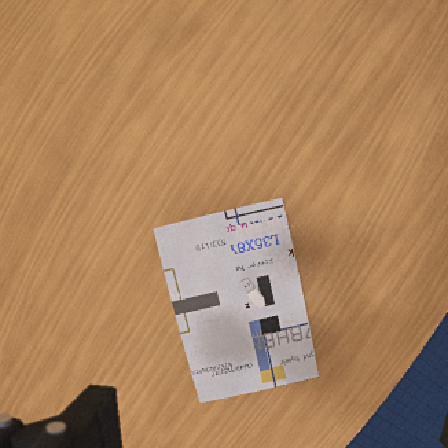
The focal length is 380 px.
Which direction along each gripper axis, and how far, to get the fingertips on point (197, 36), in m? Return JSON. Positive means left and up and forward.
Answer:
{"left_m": 0.056, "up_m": 0.255, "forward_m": 0.285}
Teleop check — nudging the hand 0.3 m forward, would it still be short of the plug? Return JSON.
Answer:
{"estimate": false}
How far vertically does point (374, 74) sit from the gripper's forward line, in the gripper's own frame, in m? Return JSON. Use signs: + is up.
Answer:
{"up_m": 0.218}
